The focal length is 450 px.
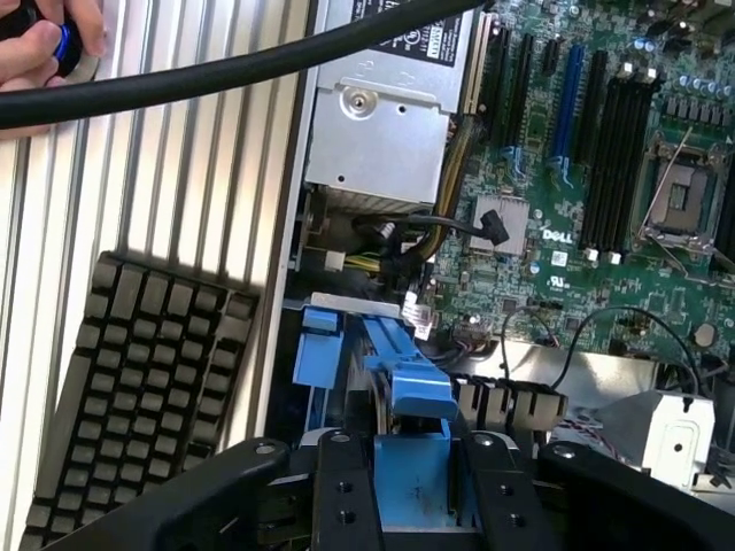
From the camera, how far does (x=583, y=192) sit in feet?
1.236

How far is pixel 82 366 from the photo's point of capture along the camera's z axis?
1.096 feet

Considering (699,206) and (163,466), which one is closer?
(163,466)

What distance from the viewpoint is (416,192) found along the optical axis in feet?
0.699

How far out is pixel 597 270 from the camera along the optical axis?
1.262 feet

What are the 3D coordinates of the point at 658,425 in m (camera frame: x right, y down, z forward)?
(0.203, 0.101, 0.311)

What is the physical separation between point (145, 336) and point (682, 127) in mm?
469

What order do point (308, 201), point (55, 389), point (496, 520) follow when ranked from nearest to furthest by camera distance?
point (496, 520)
point (308, 201)
point (55, 389)

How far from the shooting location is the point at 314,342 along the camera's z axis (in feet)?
0.736

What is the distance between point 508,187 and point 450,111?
176 mm

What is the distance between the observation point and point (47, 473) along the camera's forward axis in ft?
1.118

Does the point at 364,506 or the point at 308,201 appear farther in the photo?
the point at 308,201

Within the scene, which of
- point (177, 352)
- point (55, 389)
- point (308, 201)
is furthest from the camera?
point (55, 389)

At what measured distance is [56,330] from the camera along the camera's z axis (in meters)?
0.361

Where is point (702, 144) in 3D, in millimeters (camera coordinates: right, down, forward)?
(287, -117, 383)

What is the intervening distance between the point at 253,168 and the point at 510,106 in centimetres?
21.3

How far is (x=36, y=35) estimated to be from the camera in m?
0.287

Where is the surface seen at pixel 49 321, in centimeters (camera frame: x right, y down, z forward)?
(-25.6, 3.4, 36.0)

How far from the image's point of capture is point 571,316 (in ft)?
1.266

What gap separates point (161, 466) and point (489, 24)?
1.393 ft

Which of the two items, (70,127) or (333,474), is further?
(70,127)

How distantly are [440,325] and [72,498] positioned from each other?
0.317 meters

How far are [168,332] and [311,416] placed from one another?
0.487 feet
